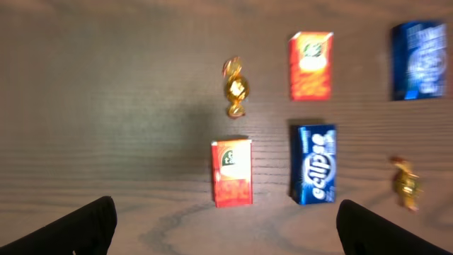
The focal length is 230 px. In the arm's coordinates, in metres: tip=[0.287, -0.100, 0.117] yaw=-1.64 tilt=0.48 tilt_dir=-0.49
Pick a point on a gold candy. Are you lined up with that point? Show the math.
Gold candy: at (237, 88)
Spot straight below the gripper: (202, 160)
Offset right in the picture ~ 0.031 m
Offset up in the picture ~ 0.070 m
Picture right, in the arm's axes = (cos(yaw), sin(yaw)) = (cos(-1.64), sin(-1.64)) = (-0.069, -0.998)
Picture up, in the arm's axes = (-sin(yaw), cos(yaw)) = (0.998, -0.069)
Move = offset right * picture right + offset up * picture up = 0.031 * (-0.069, -0.998) + 0.070 * (0.998, -0.069) = (0.068, -0.036) m
Goal = tip + move = (0.287, -0.100) + (0.068, -0.036) = (0.355, -0.136) m
Length of the move = sqrt(0.068**2 + (-0.036)**2) = 0.077 m
Lined up (within 0.02 m)? 0.077 >= 0.02, so no
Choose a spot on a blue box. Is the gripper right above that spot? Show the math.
Blue box: at (313, 164)
Spot straight below the gripper: (202, 160)
Offset right in the picture ~ 0.099 m
Offset up in the picture ~ 0.000 m
Picture right, in the arm's axes = (cos(yaw), sin(yaw)) = (cos(-1.64), sin(-1.64)) = (-0.069, -0.998)
Picture up, in the arm's axes = (-sin(yaw), cos(yaw)) = (0.998, -0.069)
Move = offset right * picture right + offset up * picture up = 0.099 * (-0.069, -0.998) + 0.000 * (0.998, -0.069) = (-0.007, -0.099) m
Goal = tip + move = (0.287, -0.100) + (-0.007, -0.099) = (0.280, -0.199) m
Length of the move = sqrt((-0.007)**2 + (-0.099)**2) = 0.099 m
Lined up (within 0.02 m)? 0.099 >= 0.02, so no
